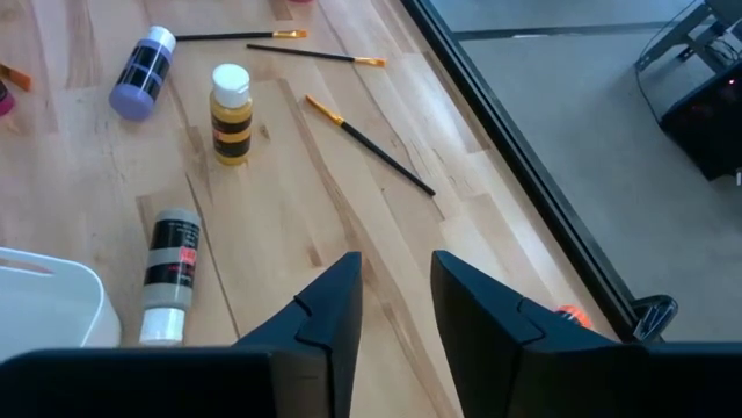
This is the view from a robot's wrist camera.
Q1. To measure how far the yellow bottle at pixel (230, 99) is from the gripper, holding the tape's zero end at the yellow bottle at pixel (230, 99), which way would the tape run as seen from the camera, left or right?
A1. Right

Q2. If someone blew on the yellow bottle at pixel (230, 99) from the side facing the middle of the photo, which way would it drift in the image, left or right?
A2. Left

